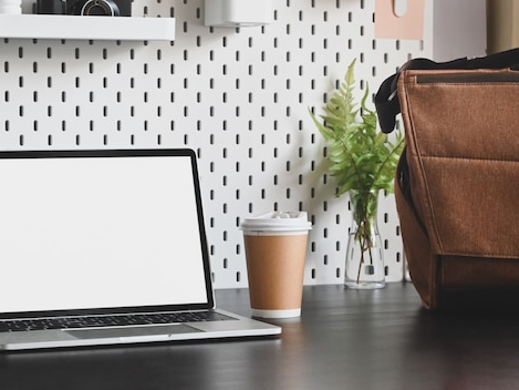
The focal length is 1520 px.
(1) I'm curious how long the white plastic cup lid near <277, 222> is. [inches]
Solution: 3.0in
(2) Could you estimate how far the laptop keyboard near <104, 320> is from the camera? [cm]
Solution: 165.6cm
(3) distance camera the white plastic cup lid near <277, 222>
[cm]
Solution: 170.2cm
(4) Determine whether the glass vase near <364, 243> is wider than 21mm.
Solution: Yes
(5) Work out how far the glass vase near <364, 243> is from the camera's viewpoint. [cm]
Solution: 196.6cm
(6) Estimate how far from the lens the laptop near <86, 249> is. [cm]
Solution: 171.8cm
